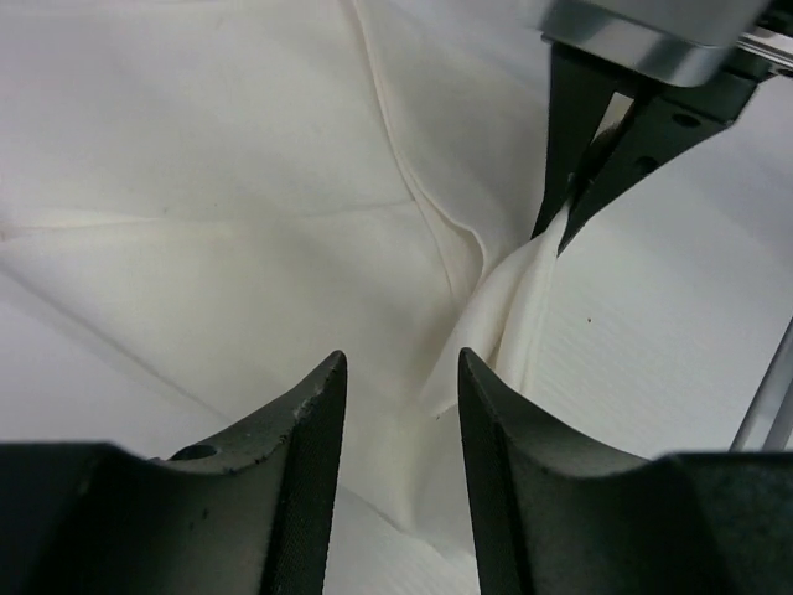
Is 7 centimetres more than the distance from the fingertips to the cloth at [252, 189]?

no

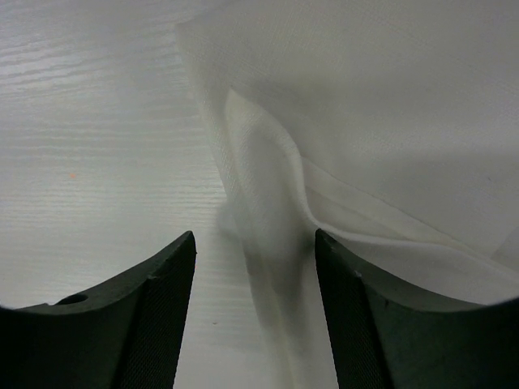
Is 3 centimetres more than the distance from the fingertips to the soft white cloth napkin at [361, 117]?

no

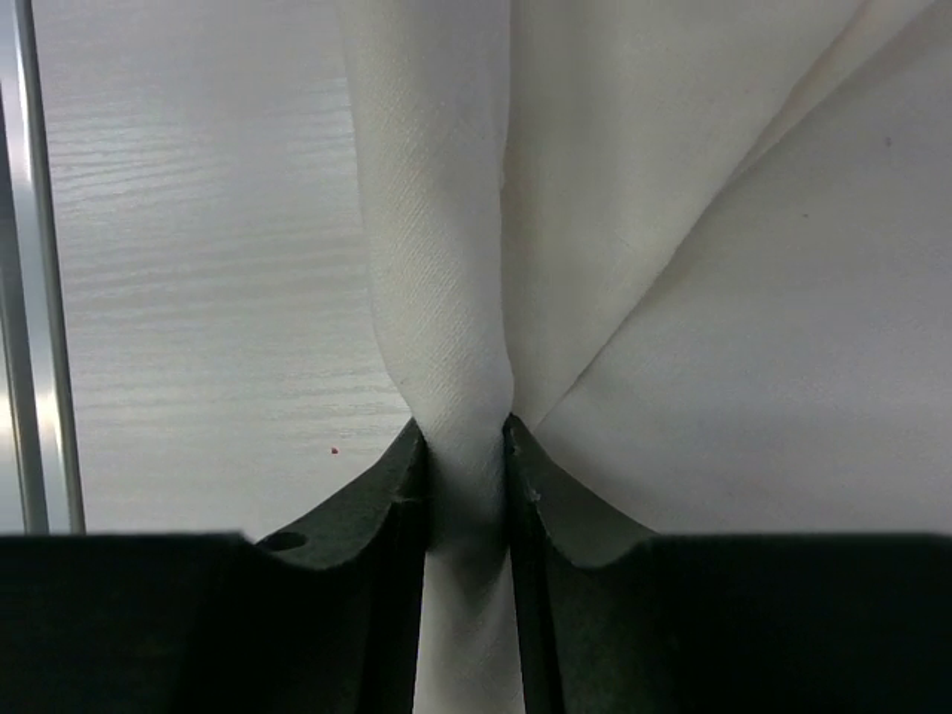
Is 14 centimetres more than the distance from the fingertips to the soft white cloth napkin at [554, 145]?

yes

